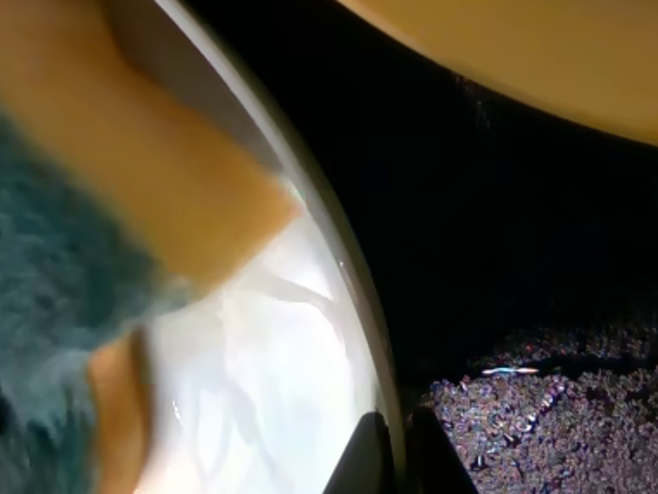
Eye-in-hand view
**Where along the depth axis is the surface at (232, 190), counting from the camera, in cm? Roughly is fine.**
Approximately 10 cm

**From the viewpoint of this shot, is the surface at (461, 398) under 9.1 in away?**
Yes

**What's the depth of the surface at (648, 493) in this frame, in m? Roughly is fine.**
Approximately 0.10 m

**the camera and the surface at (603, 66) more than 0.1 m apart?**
No

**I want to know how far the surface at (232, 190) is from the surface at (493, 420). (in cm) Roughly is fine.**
Approximately 6 cm

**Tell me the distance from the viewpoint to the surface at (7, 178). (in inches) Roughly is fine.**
Approximately 4 in

